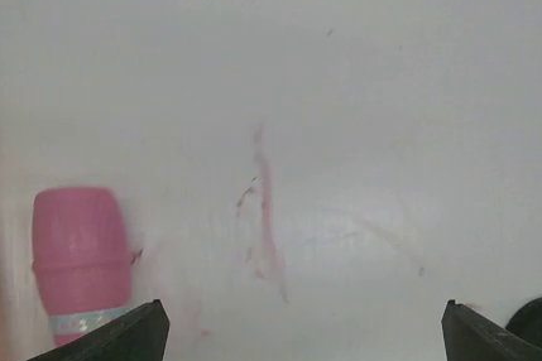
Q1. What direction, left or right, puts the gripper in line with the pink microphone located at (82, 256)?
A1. left

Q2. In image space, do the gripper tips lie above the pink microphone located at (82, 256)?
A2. no

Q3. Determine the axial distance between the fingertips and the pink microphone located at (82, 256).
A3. 6.9 centimetres

